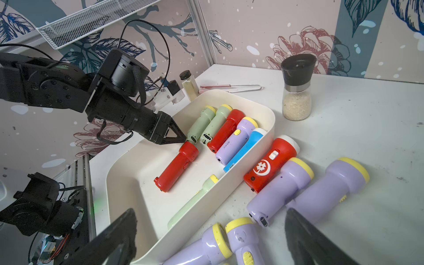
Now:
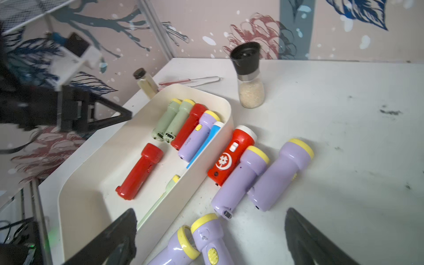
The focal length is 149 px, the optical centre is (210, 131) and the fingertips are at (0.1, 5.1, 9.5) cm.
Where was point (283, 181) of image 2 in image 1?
[330, 201]
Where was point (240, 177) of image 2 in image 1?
[280, 187]
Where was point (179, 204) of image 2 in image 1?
[215, 203]
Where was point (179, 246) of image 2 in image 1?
[212, 241]
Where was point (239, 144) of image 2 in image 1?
[280, 153]
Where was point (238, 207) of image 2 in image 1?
[276, 217]
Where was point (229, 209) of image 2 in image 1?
[266, 217]
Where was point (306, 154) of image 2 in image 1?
[360, 176]
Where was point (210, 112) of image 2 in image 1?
[249, 119]
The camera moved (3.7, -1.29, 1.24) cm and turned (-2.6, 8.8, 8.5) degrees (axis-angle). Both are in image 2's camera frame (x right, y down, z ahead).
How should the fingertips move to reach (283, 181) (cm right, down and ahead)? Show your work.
Same point in image 1: (330, 201)
Lens distortion: small
With the camera's turn undone = (330, 201) rotated by (2.6, -8.8, -8.5) degrees = (302, 172)
Parallax in x = 302 - 283 = 19 px
Pixels from centre = 302 - 210 = 92 px
Depth = (focal length · move right - pixels from centre · move ahead) / parallax = (149 · 3.7 - 92 · 1.24) / 19 = (551.3 - 114.08) / 19 = 437.22 / 19 = 23.0 cm
Right of the camera ≈ 11.3 cm
Down from the camera ≈ 7.3 cm
Offset = (right, down, depth) - fingertips = (11.3, 7.3, 23.0) - (0.1, 5.1, 9.5) = (11.2, 2.2, 13.5) cm
Between the fingers? no
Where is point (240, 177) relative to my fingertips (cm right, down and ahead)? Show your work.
Same point in image 1: (280, 187)
Lens distortion: small
With the camera's turn undone = (280, 187) rotated by (2.6, -8.8, -8.5) degrees = (259, 168)
Parallax in x = 259 - 240 = 19 px
Pixels from centre = 259 - 210 = 49 px
Depth = (focal length · move right - pixels from centre · move ahead) / parallax = (149 · 3.7 - 49 · 1.24) / 19 = (551.3 - 60.76) / 19 = 490.54 / 19 = 25.8 cm
Right of the camera ≈ 5.2 cm
Down from the camera ≈ 7.5 cm
Offset = (right, down, depth) - fingertips = (5.2, 7.5, 25.8) - (0.1, 5.1, 9.5) = (5.1, 2.4, 16.3) cm
Between the fingers? no
